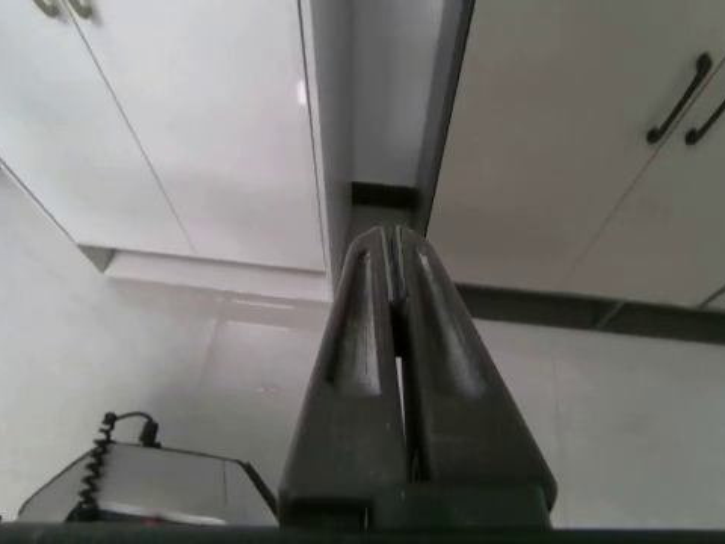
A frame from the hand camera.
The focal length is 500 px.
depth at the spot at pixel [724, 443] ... 106.1 centimeters
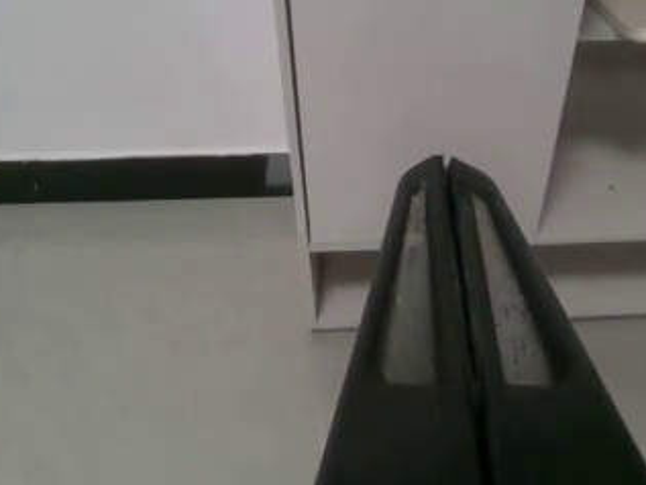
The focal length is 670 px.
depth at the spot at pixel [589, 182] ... 87.2 centimeters
